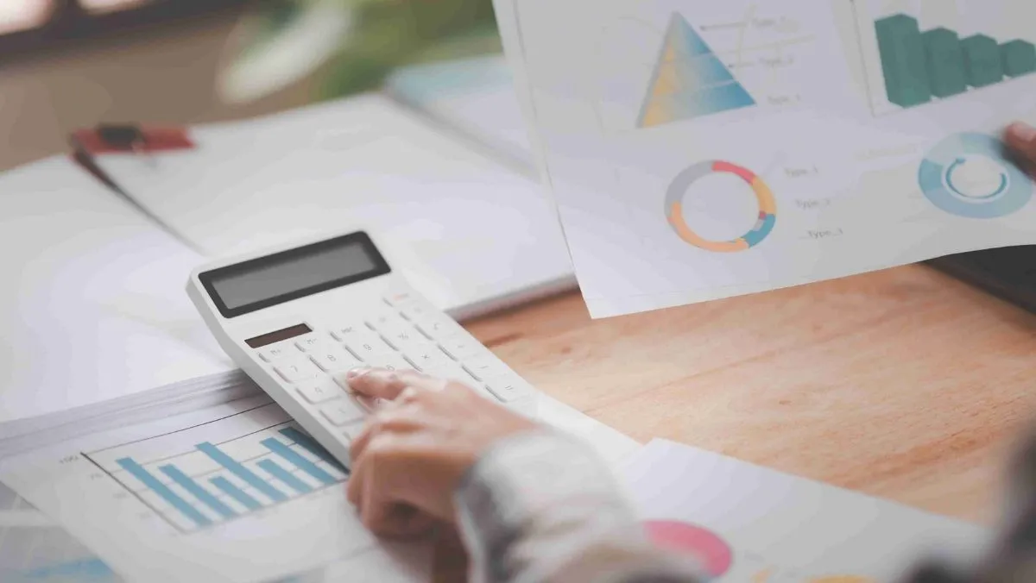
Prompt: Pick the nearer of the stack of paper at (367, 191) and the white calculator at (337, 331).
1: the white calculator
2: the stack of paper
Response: 1

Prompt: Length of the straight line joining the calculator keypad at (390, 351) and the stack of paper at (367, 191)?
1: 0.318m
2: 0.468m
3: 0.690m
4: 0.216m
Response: 4

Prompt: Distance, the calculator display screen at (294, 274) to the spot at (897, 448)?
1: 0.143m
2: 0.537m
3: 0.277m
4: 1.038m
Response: 3

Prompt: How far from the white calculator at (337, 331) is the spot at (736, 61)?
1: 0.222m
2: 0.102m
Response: 1

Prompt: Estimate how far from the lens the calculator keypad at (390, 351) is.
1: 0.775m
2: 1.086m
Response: 1

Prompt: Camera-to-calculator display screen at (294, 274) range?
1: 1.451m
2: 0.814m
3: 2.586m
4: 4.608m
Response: 2

